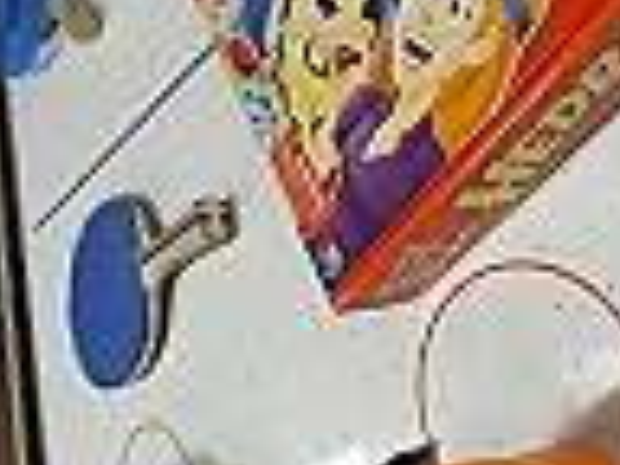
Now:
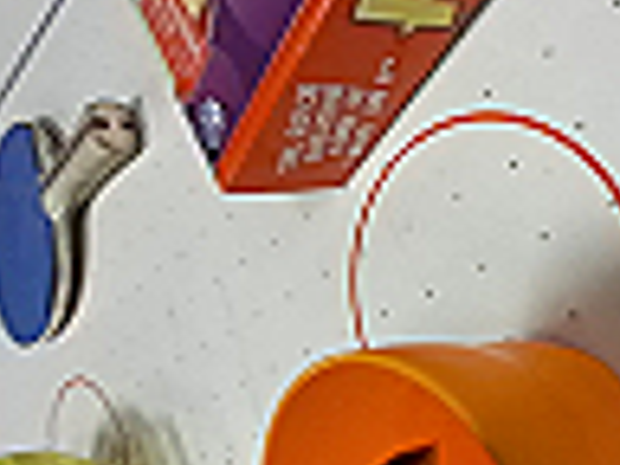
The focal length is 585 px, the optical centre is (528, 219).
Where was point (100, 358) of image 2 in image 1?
[176, 408]
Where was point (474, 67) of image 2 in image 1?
[529, 227]
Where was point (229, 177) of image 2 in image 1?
[340, 302]
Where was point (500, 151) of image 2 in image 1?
[550, 294]
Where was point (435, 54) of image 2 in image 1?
[500, 216]
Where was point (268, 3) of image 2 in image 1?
[388, 188]
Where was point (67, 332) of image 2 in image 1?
[146, 382]
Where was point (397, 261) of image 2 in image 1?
[458, 364]
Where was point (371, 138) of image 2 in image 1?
[443, 268]
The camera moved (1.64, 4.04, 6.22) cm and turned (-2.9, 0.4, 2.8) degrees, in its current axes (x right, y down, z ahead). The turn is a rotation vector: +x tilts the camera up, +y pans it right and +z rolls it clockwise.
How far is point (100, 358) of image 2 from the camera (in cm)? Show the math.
In image 1: (176, 408)
Lens distortion: small
Corrected for the turn = (176, 408) rotated by (2.9, -0.4, -2.8) degrees = (185, 393)
Parallax in x = 185 − 100 = 85 px
Pixels from centre = 185 − 528 = -343 px
Depth = (focal length × move right − pixels from centre × move ahead) ÷ parallax = (585 × 1.64 − (-343) × 6.22) ÷ 85 = (959.4 − (-2133.46)) ÷ 85 = 3092.86 ÷ 85 = 36.4 cm
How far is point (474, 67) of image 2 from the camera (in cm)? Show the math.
In image 1: (529, 227)
Lens distortion: small
Corrected for the turn = (529, 227) rotated by (2.9, -0.4, -2.8) degrees = (525, 197)
Parallax in y = 197 − 67 = 130 px
Pixels from centre = 197 − 219 = -22 px
Depth = (focal length × move down − pixels from centre × move ahead) ÷ parallax = (585 × 4.04 − (-22) × 6.22) ÷ 130 = (2363.4 − (-136.84)) ÷ 130 = 2500.24 ÷ 130 = 19.2 cm
